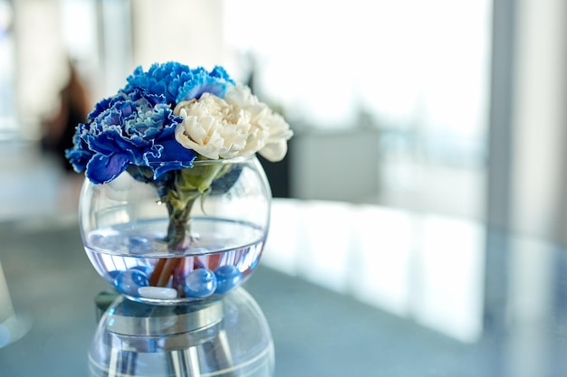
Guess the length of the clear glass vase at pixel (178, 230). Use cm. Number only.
11.9
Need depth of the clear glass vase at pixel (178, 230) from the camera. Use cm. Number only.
58.2
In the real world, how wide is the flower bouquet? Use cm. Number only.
14.3
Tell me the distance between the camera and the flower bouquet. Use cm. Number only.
53.5
